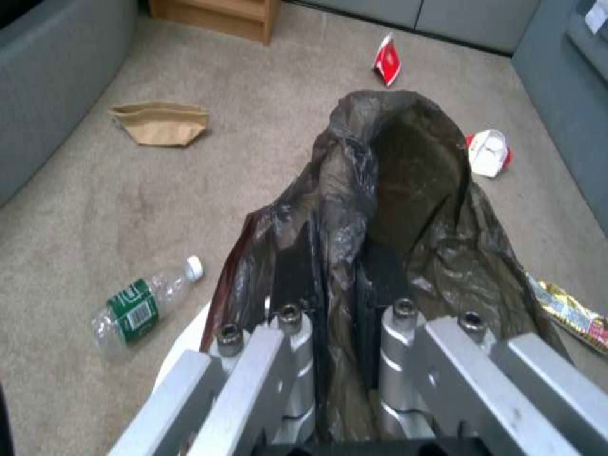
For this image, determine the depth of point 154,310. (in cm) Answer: Roughly 49.3cm from the viewpoint.
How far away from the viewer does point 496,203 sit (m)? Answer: Its depth is about 0.810m.
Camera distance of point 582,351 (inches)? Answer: That's 24.1in.
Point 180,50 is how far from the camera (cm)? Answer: It's roughly 96.2cm from the lens.
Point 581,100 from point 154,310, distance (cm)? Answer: 119.5cm or so.
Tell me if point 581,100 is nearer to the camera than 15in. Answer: no
